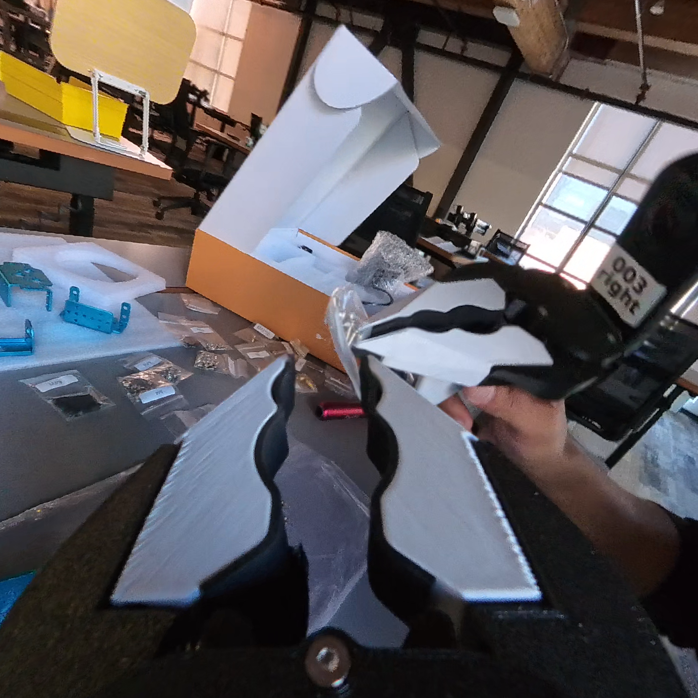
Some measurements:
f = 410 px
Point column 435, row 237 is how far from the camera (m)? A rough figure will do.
The depth is 2.95 metres.

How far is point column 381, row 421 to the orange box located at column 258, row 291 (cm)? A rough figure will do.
It comes to 49 centimetres.

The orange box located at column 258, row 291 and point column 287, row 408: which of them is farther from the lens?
The orange box located at column 258, row 291 is further.

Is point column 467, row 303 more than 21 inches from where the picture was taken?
nope

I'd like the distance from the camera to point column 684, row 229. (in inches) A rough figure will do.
Around 8 inches.

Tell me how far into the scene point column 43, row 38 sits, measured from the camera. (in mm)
The camera is 5010 millimetres from point column 43, row 38.

